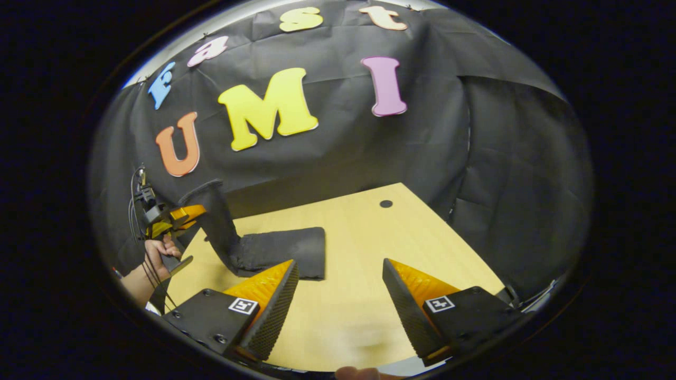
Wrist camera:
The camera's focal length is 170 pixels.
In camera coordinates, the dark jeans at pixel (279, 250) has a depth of 460 millimetres.
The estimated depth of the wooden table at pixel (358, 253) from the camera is 448 millimetres.
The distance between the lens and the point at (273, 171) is 608 millimetres.
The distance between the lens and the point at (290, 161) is 599 millimetres.
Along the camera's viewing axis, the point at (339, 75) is 466 millimetres out.
